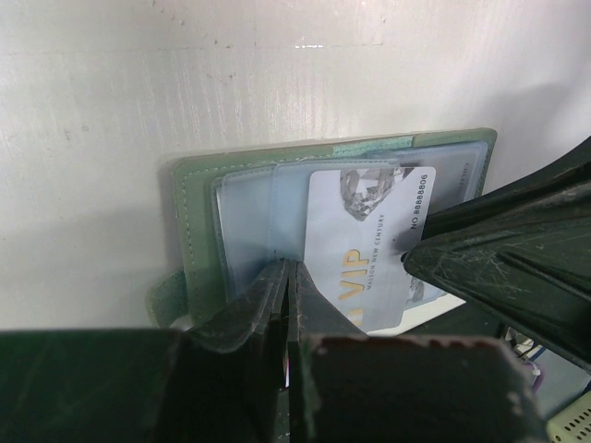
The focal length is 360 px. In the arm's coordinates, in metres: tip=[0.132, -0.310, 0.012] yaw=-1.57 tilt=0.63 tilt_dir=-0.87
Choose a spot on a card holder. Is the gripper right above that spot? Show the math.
Card holder: at (196, 232)
Going straight down, the gripper lands at: (283, 258)
Gap right in the image: about -0.035 m
Gap up in the image: about 0.024 m
Image right, in the arm's axes = (cos(yaw), sin(yaw)) = (cos(-1.57), sin(-1.57)) = (0.001, -1.000)
Image up, in the arm's axes = (-sin(yaw), cos(yaw)) = (1.000, 0.001)
Move = gap right * image right + gap up * image up = -0.035 * (0.001, -1.000) + 0.024 * (1.000, 0.001) = (0.024, 0.035) m
New position = tip + move = (0.132, -0.310) + (0.024, 0.035) = (0.156, -0.275) m
Length of the move = sqrt(0.024^2 + 0.035^2) = 0.042 m
Lined up (within 0.02 m)? 0.042 >= 0.02, so no
